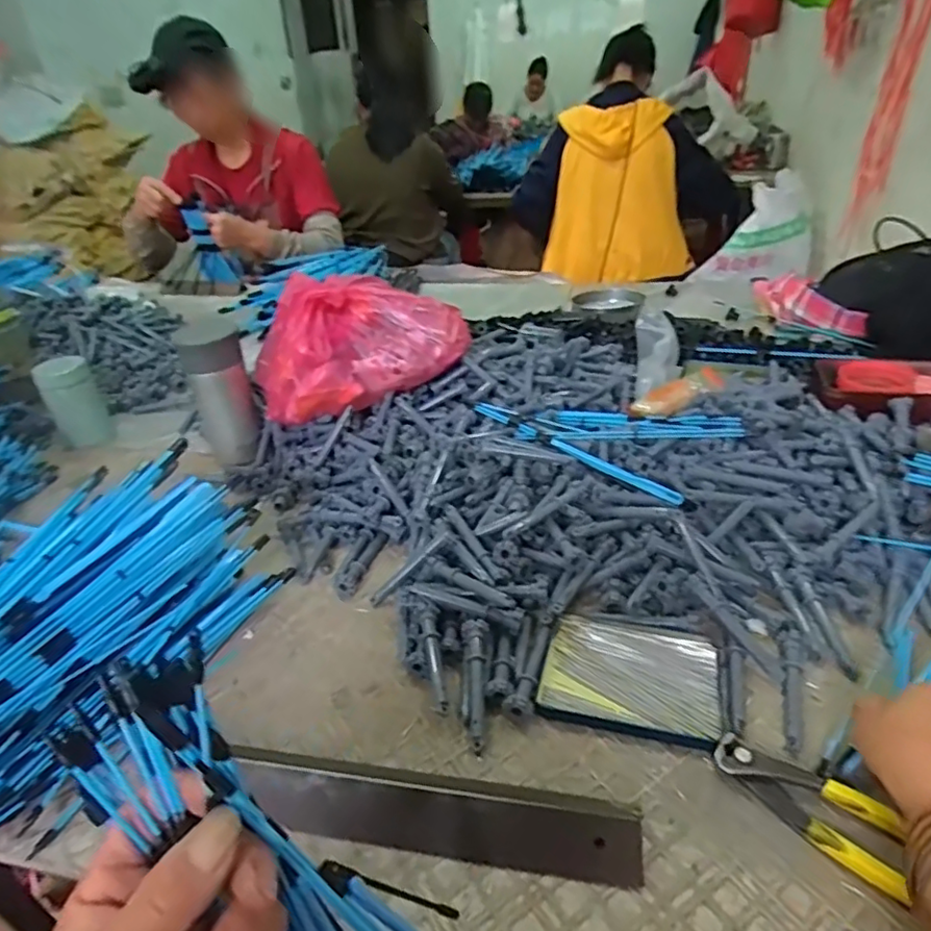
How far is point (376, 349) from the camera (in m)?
0.684
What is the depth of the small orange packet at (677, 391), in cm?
72.3
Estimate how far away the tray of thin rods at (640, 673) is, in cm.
46.4
